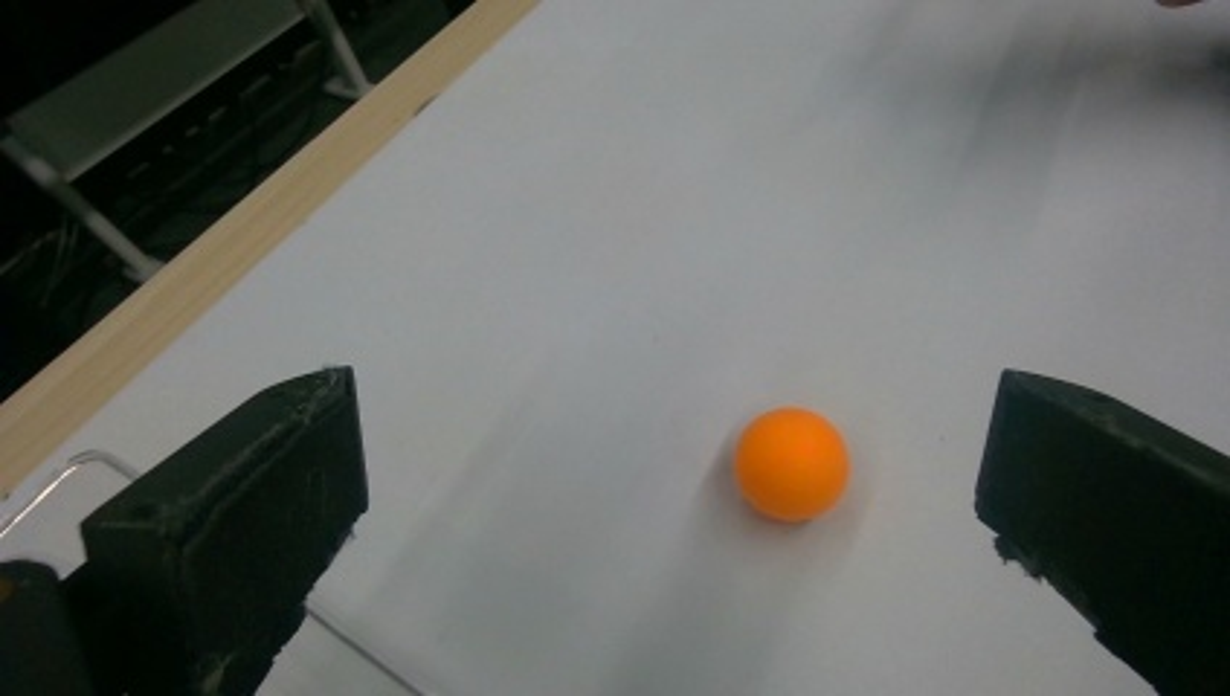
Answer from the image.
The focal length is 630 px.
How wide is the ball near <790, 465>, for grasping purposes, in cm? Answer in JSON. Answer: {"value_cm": 4}
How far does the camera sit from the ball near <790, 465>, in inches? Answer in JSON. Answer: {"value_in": 8}
